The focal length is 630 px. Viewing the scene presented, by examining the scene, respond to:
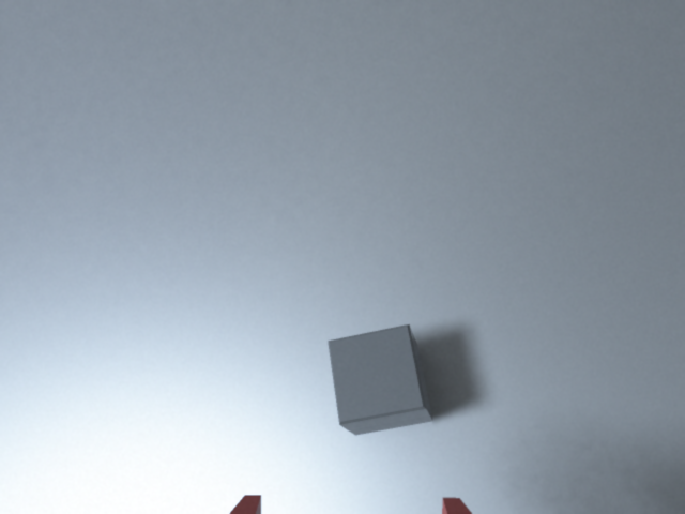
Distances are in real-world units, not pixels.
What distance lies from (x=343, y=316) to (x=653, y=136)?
0.559 ft

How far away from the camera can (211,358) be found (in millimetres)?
302

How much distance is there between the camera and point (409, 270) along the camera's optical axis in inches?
11.73

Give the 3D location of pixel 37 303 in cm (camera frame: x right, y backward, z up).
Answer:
(-16.3, -33.6, -2.5)

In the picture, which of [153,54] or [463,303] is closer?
[463,303]

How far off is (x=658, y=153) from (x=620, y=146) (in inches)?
0.68

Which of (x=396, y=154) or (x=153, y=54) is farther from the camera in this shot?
(x=153, y=54)

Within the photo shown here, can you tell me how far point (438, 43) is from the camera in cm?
34.6

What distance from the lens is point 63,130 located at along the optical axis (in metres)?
0.38

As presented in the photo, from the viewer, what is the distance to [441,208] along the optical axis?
30.7 cm

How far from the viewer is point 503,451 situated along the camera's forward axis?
25.9 cm

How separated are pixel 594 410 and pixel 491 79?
0.570 feet

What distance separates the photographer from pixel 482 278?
289 mm

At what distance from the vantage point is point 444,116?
0.33 m

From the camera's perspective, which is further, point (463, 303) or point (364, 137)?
point (364, 137)

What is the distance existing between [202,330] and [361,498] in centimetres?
11.1

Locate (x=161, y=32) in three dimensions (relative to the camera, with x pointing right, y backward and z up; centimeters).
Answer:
(-11.4, -39.5, 14.1)
